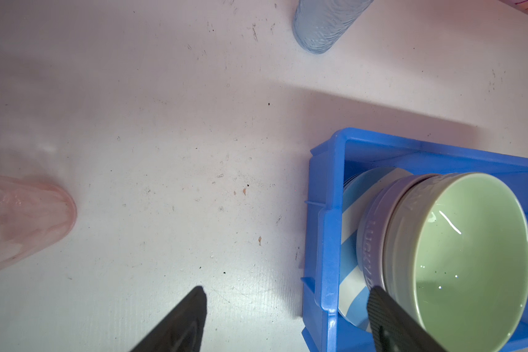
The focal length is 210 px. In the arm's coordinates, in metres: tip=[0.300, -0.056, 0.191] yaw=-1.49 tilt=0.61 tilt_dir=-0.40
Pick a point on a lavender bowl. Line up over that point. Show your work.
Lavender bowl: pixel (371, 244)
Going straight down, the gripper lands at: (242, 234)
Offset right in the image: about 0.111 m
Offset up in the image: about 0.002 m
Image right, in the arm's axes = (cos(yaw), sin(yaw)) = (cos(-1.49), sin(-1.49)) = (0.081, -0.997)
Image up, in the arm's axes = (-sin(yaw), cos(yaw)) = (0.997, 0.081)
Move = offset right * image right + offset up * image up = 0.111 * (0.081, -0.997) + 0.002 * (0.997, 0.081) = (0.011, -0.111) m
New position = tip + move = (0.300, -0.056) + (0.011, -0.111) = (0.311, -0.167) m
Distance to move = sqrt(0.011^2 + (-0.111)^2) = 0.112 m
Lined up to begin with (within 0.02 m)? 0.112 >= 0.02, so no
